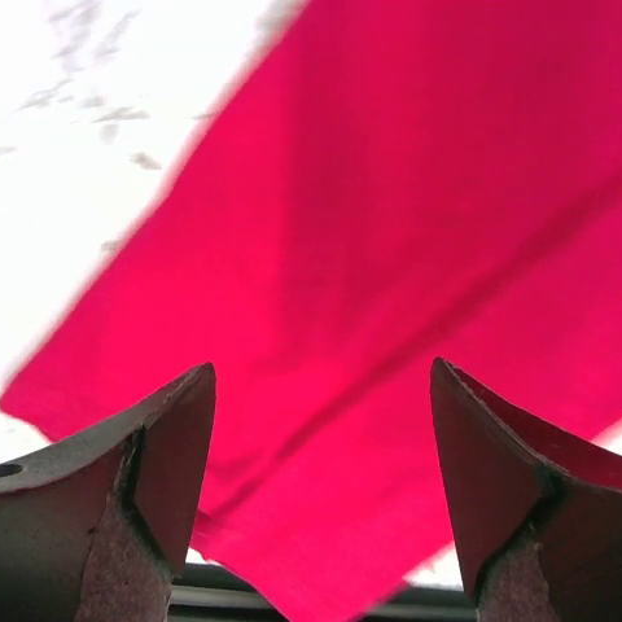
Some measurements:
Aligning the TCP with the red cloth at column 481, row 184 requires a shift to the right.
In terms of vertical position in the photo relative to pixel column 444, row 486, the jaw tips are further up.
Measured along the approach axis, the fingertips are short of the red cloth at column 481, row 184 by 4in.
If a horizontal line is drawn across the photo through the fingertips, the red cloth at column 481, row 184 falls above it.
